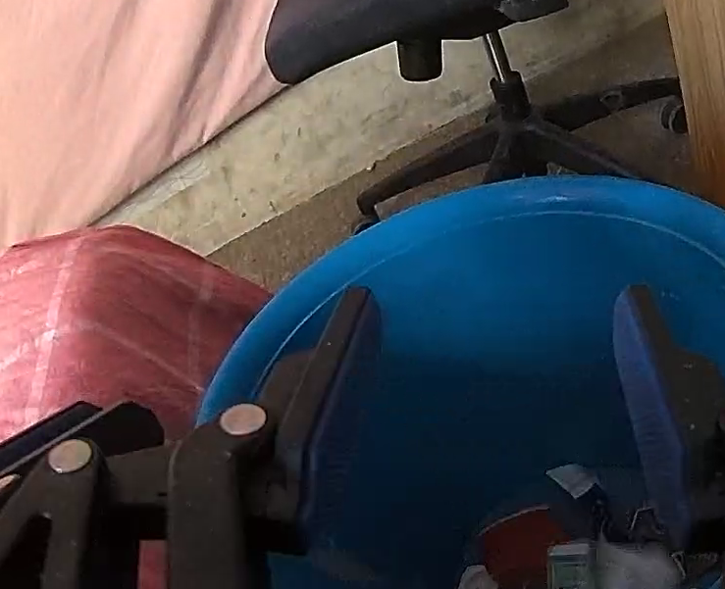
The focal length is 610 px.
| the blue bucket near 530,200 range from camera | 30.5 cm. |
| measured depth of the crumpled white paper near 634,584 | 32.6 cm. |
| closest to lens, the spot at 65,158 or the spot at 125,245 | The spot at 125,245. |
| distant one of the spot at 163,85, the spot at 108,493 | The spot at 163,85. |
| distance from camera to the spot at 258,415 | 8.9 cm. |
| the spot at 689,433 distance from lens | 7.3 cm. |
